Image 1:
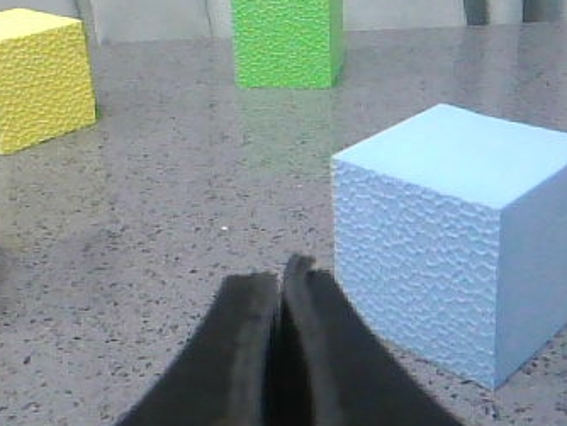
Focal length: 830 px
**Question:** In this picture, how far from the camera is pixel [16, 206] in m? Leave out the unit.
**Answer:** 0.380

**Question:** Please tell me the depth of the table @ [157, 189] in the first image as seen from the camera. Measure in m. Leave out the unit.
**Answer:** 0.389

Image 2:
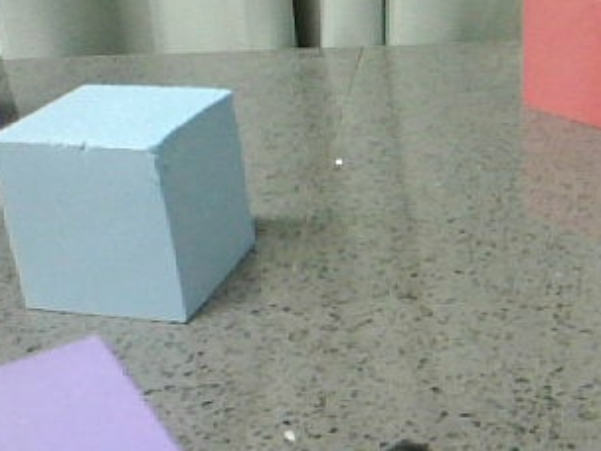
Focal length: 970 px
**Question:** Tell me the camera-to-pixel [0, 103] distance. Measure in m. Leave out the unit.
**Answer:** 0.565

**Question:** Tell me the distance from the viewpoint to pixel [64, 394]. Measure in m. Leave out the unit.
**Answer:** 0.178

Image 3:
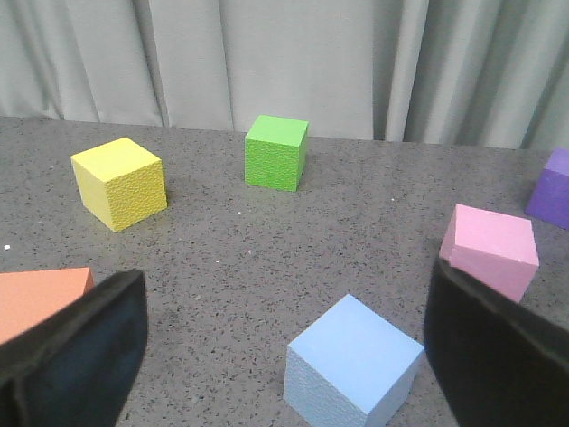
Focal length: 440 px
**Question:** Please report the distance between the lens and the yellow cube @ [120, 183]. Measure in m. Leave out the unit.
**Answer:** 0.409

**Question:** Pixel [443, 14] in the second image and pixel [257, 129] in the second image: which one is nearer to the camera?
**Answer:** pixel [257, 129] in the second image

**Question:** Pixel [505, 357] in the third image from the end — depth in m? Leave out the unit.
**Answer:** 0.249

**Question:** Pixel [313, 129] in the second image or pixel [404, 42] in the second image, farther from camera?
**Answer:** pixel [404, 42] in the second image

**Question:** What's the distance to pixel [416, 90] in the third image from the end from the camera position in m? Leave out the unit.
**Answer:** 0.495

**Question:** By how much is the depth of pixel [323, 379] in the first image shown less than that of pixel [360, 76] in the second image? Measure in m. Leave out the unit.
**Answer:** 0.470

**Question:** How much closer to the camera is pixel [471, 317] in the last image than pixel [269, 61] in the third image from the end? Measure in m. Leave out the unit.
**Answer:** 0.417

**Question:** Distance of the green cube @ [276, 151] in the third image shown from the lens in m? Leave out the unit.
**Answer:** 0.476

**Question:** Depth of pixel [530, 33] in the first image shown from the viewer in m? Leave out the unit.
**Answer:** 0.598

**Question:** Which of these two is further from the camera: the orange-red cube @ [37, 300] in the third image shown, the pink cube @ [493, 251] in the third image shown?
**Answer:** pink cube

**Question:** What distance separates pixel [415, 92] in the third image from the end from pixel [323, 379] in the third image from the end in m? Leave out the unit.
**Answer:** 0.420

